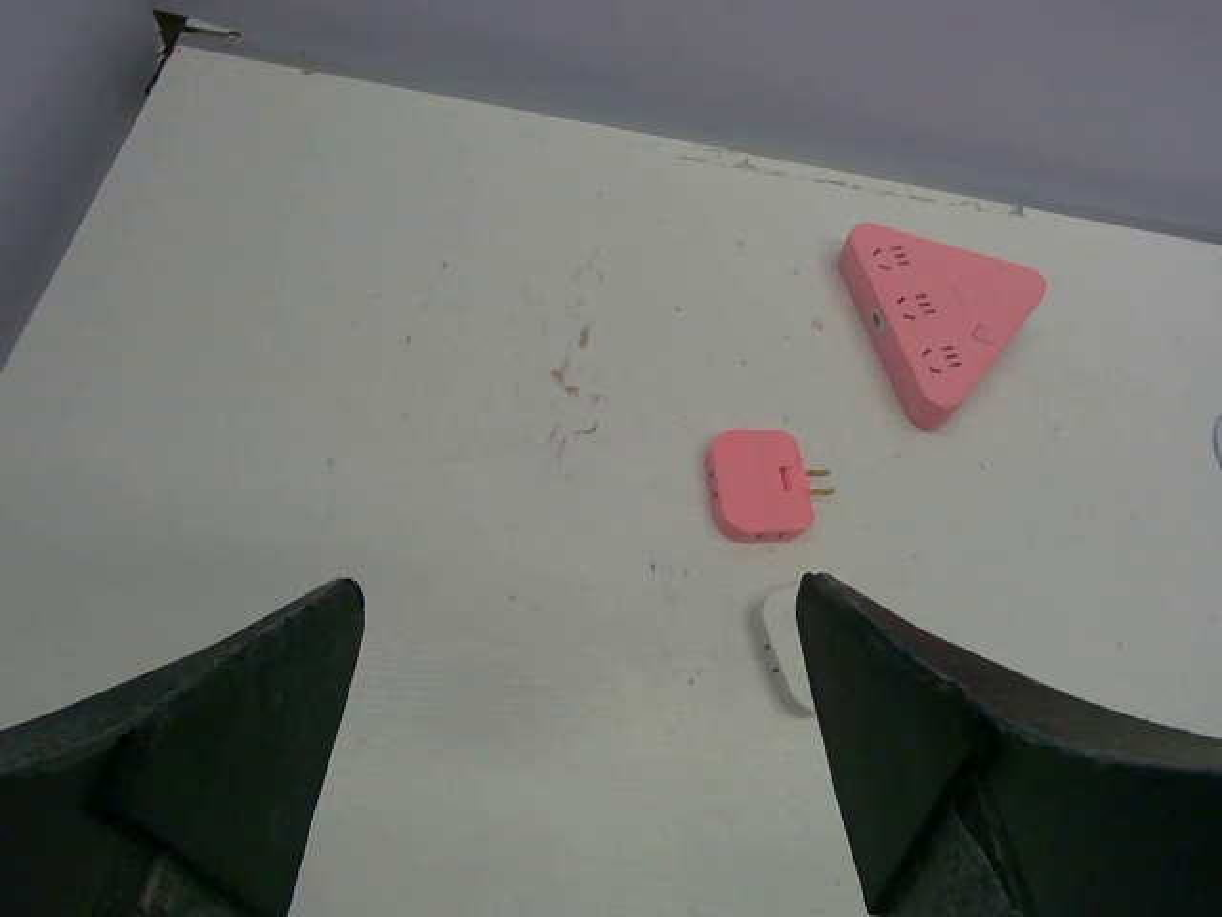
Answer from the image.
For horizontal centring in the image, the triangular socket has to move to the left.
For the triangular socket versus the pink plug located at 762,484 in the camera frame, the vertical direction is up.
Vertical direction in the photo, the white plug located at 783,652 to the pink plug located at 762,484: up.
